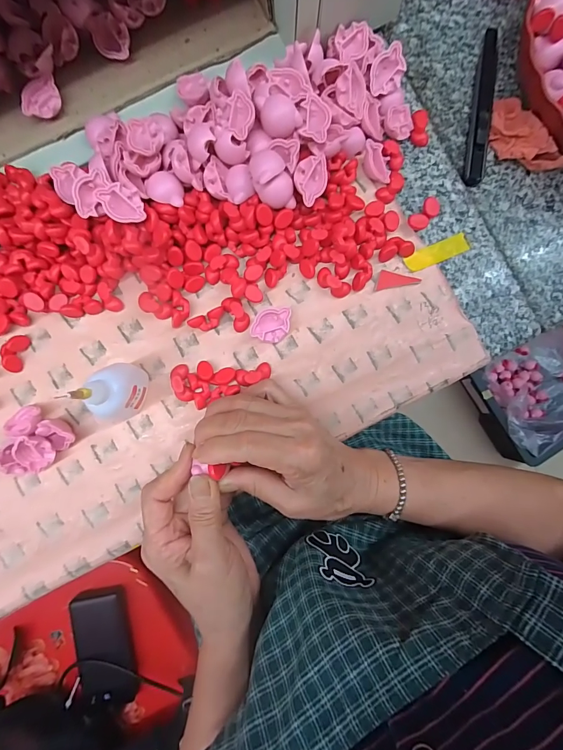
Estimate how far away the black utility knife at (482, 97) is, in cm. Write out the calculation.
Edge pixels: (492, 28), (471, 186)
Physical size across the line of sight: about 14.7 cm
Size in the image = sqrt((492 - 471)^2 + (186 - 28)^2) = 159 px
Focal length: about 370 px
Distance from the camera = focal length * physical size / size in the image = 370 * 14.7 / 159 = 34.2 cm
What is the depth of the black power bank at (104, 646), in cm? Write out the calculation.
Edge pixels: (95, 589), (115, 706)
Physical size across the line of sight: about 17.1 cm
Size in the image = sqrt((115 - 95)^2 + (706 - 589)^2) = 119 px
Distance from the camera = focal length * physical size / size in the image = 370 * 17.1 / 119 = 53.2 cm
